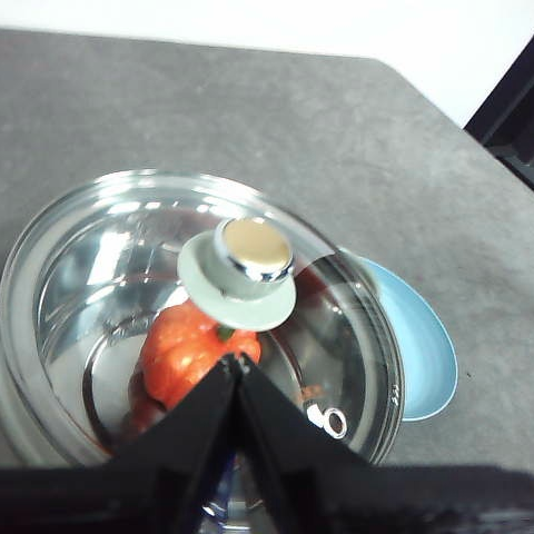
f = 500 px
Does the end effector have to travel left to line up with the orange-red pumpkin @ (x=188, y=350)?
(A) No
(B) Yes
B
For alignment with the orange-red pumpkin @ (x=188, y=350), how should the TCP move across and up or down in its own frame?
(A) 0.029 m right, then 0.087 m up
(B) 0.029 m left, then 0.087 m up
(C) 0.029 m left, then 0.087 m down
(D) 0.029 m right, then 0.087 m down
C
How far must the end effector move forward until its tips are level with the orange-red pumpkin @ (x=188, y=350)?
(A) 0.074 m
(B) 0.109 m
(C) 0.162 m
C
